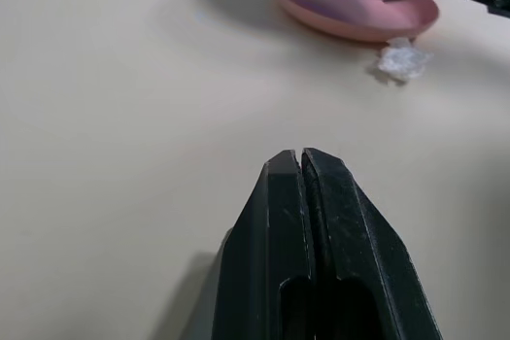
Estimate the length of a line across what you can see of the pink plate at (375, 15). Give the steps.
Physical span: about 15.3 cm
Edges: (278, 1), (432, 24)
Apparent span = sqrt((432 - 278)^2 + (24 - 1)^2) = 156 px
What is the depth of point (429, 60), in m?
0.364
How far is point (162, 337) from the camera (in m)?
0.153
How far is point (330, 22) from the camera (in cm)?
36.2
